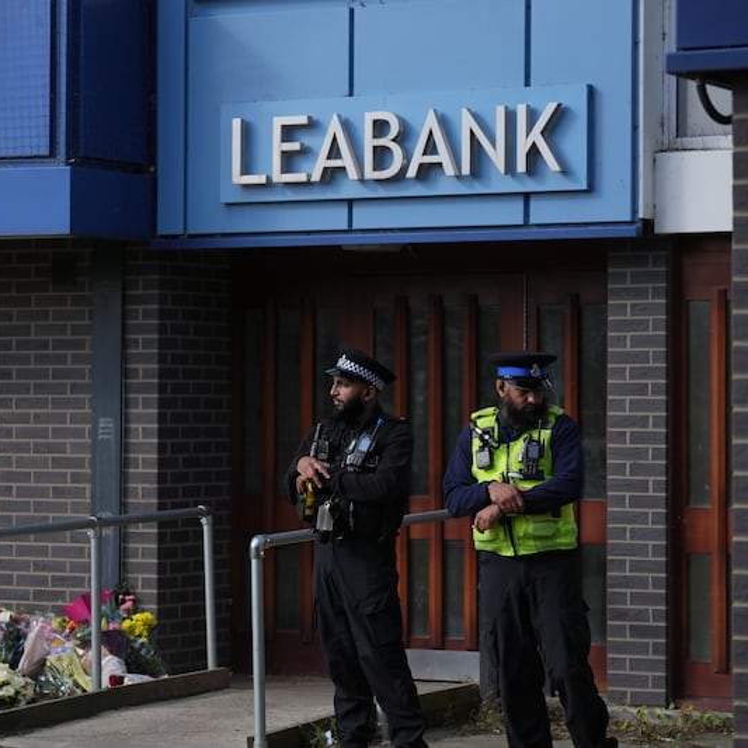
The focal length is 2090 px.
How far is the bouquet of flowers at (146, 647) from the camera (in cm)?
1157.8
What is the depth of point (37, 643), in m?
10.89
